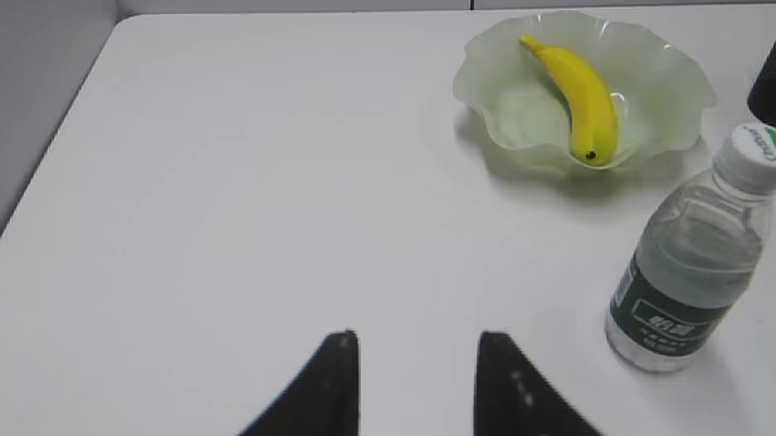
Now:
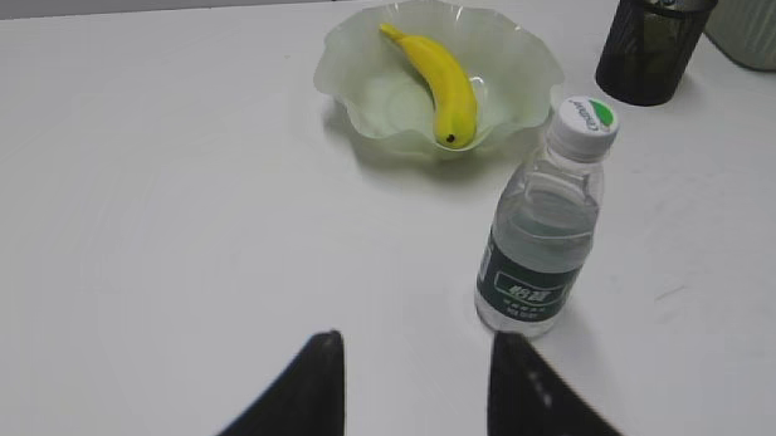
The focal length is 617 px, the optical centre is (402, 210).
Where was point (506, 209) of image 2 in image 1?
[655, 234]
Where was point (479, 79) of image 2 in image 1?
[620, 96]
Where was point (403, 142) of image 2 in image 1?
[538, 156]
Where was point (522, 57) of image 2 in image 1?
[671, 76]
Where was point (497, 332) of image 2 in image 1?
[626, 361]
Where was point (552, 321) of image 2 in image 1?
[690, 357]
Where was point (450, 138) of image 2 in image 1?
[591, 155]
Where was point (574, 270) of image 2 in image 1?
[724, 307]
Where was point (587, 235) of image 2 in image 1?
[747, 272]
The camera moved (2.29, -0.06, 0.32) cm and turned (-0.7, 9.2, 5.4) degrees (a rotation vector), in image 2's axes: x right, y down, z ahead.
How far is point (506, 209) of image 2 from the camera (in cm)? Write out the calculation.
Same point in image 1: (655, 234)
Lens distortion: small
Without the rotation = (655, 234) rotated by (0.7, -9.2, -5.4) degrees = (546, 207)
Disparity in x = 546 − 506 = 40 px
Pixels from centre = 546 − 402 = 144 px
Depth = (focal length × move right − pixels from centre × move ahead) / disparity = (617 × 2.29 − 144 × 0.32) / 40 = (1412.93 − 46.08) / 40 = 1366.85 / 40 = 34.2 cm
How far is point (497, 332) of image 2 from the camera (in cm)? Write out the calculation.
Same point in image 1: (626, 361)
Lens distortion: small
Without the rotation = (626, 361) rotated by (0.7, -9.2, -5.4) degrees = (531, 330)
Disparity in x = 531 − 497 = 34 px
Pixels from centre = 531 − 402 = 129 px
Depth = (focal length × move right − pixels from centre × move ahead) / disparity = (617 × 2.29 − 129 × 0.32) / 34 = (1412.93 − 41.28) / 34 = 1371.65 / 34 = 40.3 cm
